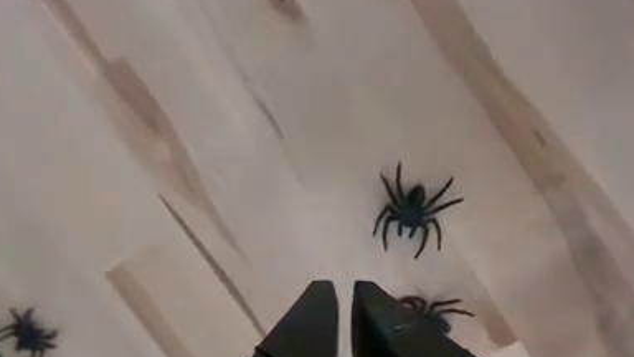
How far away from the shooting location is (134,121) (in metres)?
0.209

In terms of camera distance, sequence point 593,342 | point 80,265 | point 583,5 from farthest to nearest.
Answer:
point 80,265
point 593,342
point 583,5

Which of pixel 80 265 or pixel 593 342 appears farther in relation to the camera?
pixel 80 265

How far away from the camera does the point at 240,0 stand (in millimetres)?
195

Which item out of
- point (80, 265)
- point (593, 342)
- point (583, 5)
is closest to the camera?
point (583, 5)

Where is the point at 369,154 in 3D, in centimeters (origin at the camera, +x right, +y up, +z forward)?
(1.9, 0.8, 19.9)

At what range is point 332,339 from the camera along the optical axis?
78 millimetres

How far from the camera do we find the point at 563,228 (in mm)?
194

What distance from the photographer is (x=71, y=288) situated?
0.228 m

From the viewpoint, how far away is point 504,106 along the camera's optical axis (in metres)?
0.189

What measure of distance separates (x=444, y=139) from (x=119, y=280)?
0.473 ft

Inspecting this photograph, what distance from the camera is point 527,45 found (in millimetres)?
185

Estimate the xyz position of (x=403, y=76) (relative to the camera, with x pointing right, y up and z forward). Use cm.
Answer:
(3.0, 3.5, 19.2)

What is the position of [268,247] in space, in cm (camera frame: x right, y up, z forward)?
(-1.9, -2.7, 21.1)

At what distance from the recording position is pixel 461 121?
0.630 ft

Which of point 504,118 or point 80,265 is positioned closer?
point 504,118

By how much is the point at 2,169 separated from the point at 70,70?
54mm

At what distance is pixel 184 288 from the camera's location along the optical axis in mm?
221

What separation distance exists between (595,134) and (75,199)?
0.652ft

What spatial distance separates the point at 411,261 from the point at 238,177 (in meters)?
0.074

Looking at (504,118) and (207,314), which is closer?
(504,118)

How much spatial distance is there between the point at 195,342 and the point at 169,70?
113 mm

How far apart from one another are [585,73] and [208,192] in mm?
140
